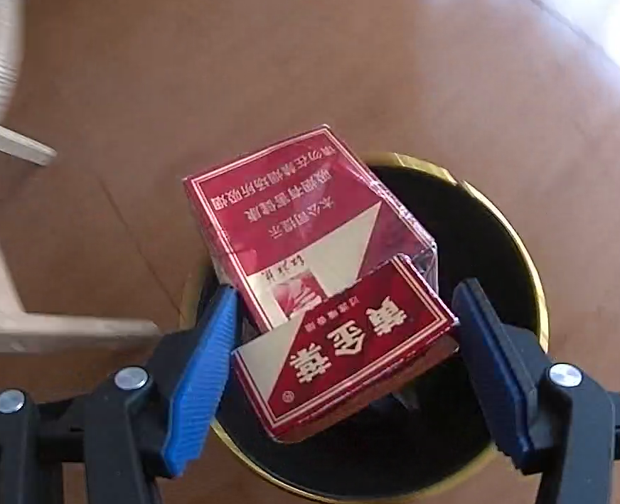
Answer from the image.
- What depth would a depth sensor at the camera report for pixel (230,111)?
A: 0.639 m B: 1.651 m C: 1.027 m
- A: 0.639 m
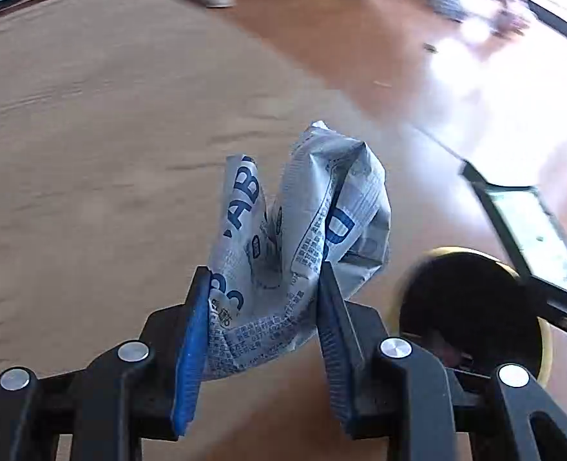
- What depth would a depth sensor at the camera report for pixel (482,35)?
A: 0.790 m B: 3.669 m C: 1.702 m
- C: 1.702 m
